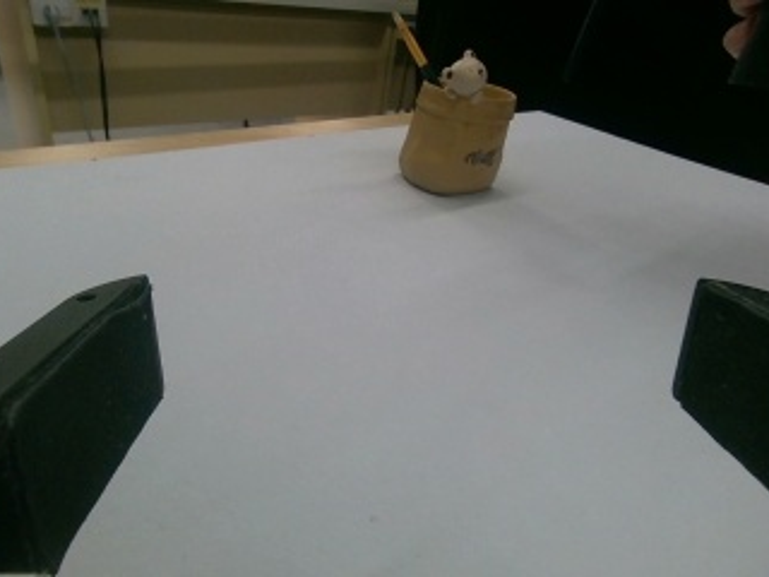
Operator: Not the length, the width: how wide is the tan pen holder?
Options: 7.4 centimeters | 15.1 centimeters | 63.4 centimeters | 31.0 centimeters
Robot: 7.4 centimeters
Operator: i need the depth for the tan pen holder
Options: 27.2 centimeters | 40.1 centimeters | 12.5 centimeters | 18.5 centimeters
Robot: 40.1 centimeters
